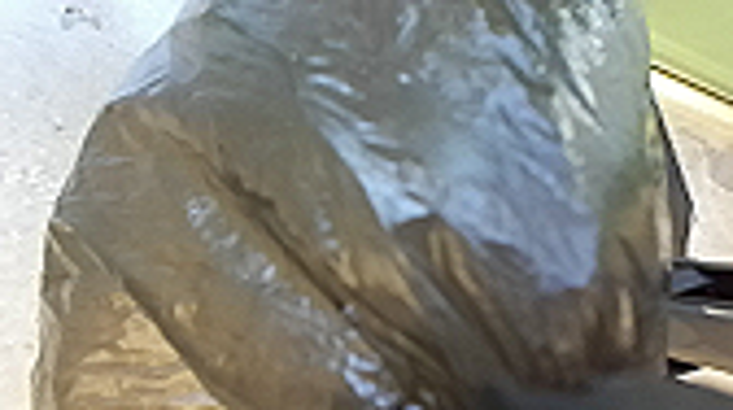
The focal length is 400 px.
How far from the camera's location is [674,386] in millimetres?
66

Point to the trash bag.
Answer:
(329, 220)

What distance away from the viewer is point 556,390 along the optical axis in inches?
4.58

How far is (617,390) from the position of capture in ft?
0.211

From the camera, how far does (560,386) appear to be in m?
0.117
